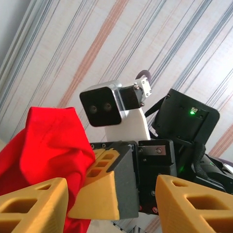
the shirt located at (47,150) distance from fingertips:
5.0cm
